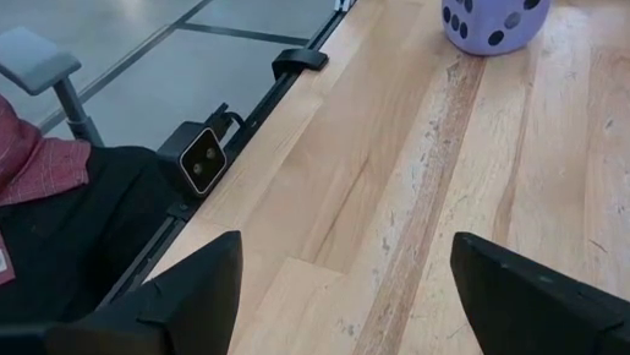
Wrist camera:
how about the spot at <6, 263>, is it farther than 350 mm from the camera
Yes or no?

yes

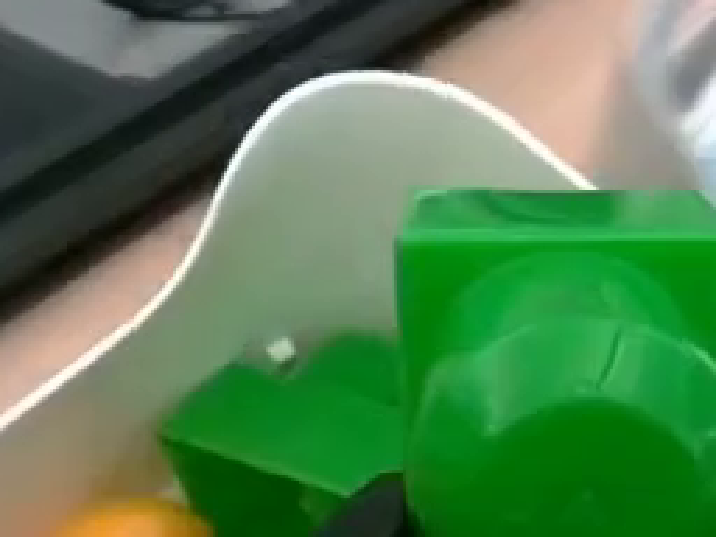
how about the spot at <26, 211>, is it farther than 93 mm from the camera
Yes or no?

yes

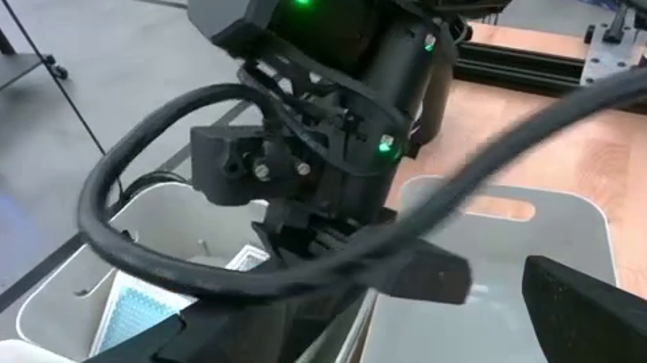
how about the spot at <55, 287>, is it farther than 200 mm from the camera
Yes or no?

yes

